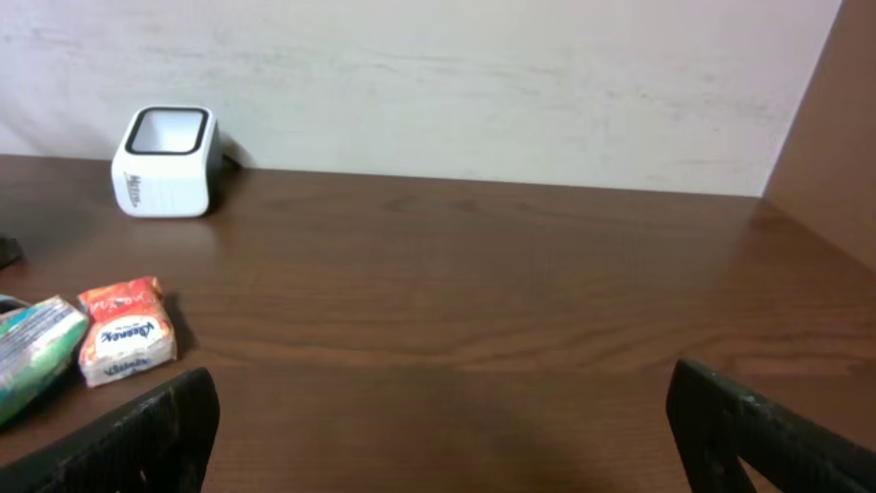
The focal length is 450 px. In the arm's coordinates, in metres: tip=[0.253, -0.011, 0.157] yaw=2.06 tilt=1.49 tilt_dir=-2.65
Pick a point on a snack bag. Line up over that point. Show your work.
Snack bag: pixel (129, 344)
Spot straight below the gripper: below the picture
Offset right in the picture ~ -0.186 m
Offset up in the picture ~ 0.146 m
Picture right, in the arm's axes = (cos(yaw), sin(yaw)) = (cos(2.06), sin(2.06)) = (-0.470, 0.883)
Picture up, in the arm's axes = (-sin(yaw), cos(yaw)) = (-0.883, -0.470)
Move = offset right * picture right + offset up * picture up = -0.186 * (-0.470, 0.883) + 0.146 * (-0.883, -0.470) = (-0.041, -0.233) m
Goal = tip + move = (0.253, -0.011) + (-0.041, -0.233) = (0.212, -0.244) m
Distance to move = sqrt((-0.041)**2 + (-0.233)**2) = 0.237 m
Already lined up (within 0.02 m)? 0.237 >= 0.02, so no
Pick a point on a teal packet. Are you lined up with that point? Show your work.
Teal packet: pixel (44, 327)
Spot straight below the gripper: below the picture
Offset right in the picture ~ -0.224 m
Offset up in the picture ~ 0.134 m
Picture right, in the arm's axes = (cos(yaw), sin(yaw)) = (cos(2.06), sin(2.06)) = (-0.470, 0.883)
Picture up, in the arm's axes = (-sin(yaw), cos(yaw)) = (-0.883, -0.470)
Move = offset right * picture right + offset up * picture up = -0.224 * (-0.470, 0.883) + 0.134 * (-0.883, -0.470) = (-0.013, -0.261) m
Goal = tip + move = (0.253, -0.011) + (-0.013, -0.261) = (0.240, -0.272) m
Distance to move = sqrt((-0.013)**2 + (-0.261)**2) = 0.261 m
Lined up (within 0.02 m)? 0.261 >= 0.02, so no
